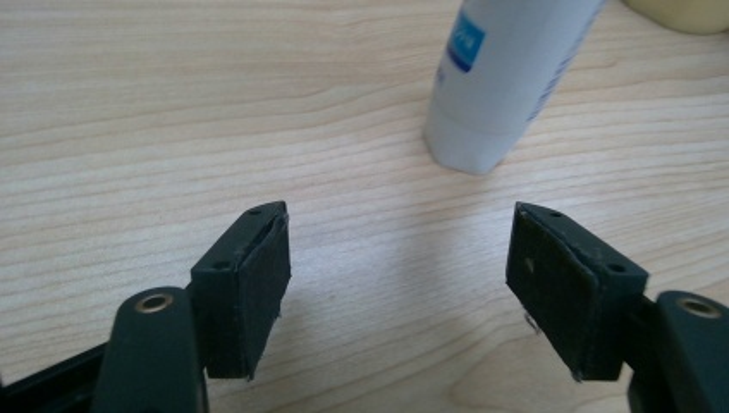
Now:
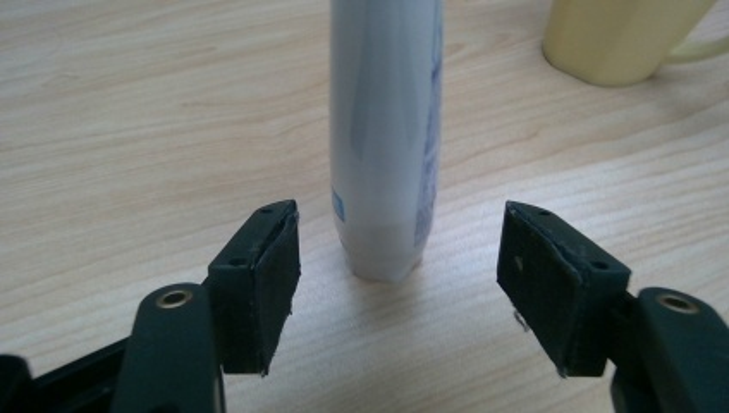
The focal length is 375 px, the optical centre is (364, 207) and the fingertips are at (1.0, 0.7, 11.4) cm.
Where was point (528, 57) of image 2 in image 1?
out of view
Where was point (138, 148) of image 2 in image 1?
[189, 15]
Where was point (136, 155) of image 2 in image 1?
[187, 21]
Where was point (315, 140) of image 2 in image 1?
[386, 35]
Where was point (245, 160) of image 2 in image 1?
[310, 43]
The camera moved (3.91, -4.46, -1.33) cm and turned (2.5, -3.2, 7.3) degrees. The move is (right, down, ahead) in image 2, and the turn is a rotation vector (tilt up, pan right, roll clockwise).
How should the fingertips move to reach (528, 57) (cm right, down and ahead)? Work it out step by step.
In image 1: out of view, so can't triangulate
Depth: about 25.0 cm
Right of the camera = (x - centre x) * depth / focal length = (528 - 364) * 25.0 / 375 = 10.9 cm
Down from the camera = (y - centre y) * depth / focal length = (57 - 207) * 25.0 / 375 = -10.0 cm
Offset = (right, down, depth) - fingertips = (10.9, -10.0, 25.0) - (1.0, 0.7, 11.4) = (9.9, -10.7, 13.6) cm
Is that point where the fingertips would close? no
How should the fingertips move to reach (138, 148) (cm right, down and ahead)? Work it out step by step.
In image 1: (189, 15)
Lens distortion: small
Without the rotation = (189, 15) rotated by (-2.5, 3.2, -7.3) degrees = (196, 61)
Disparity in y = 61 - 148 = -87 px
Pixels from centre = 61 - 207 = -146 px
Depth = (focal length * move down - pixels from centre * move ahead) / disparity = (375 * (-4.46) - (-146) * (-1.33)) / (-87) = (-1672.5 - 194.18) / (-87) = -1866.68 / (-87) = 21.5 cm
Right of the camera: about -13.2 cm
Down from the camera: about -3.4 cm
Offset = (right, down, depth) - fingertips = (-13.2, -3.4, 21.5) - (1.0, 0.7, 11.4) = (-14.2, -4.1, 10.1) cm
Is that point where the fingertips would close? no
